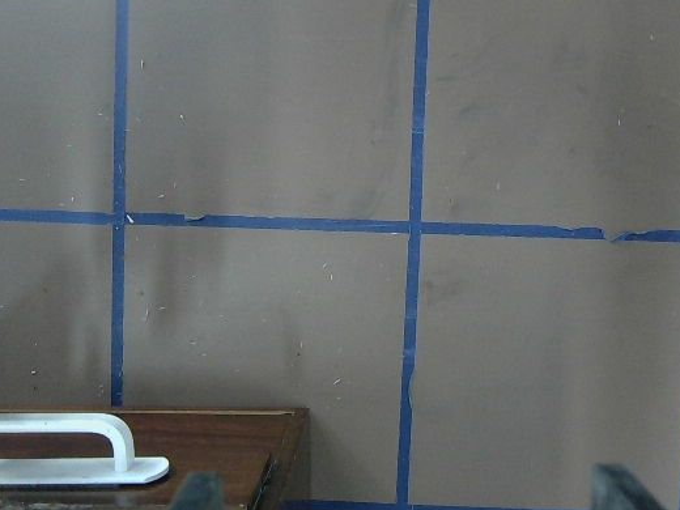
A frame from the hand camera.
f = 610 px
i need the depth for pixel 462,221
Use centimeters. 49.4 cm, roughly.
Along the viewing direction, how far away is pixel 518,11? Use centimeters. 48.1 cm.
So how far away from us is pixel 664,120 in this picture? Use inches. Maybe 18.9 in.
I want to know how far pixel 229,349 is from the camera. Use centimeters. About 51.0 cm.
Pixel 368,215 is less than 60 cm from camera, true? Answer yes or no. Yes
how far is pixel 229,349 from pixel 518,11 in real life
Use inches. Around 14.2 in.
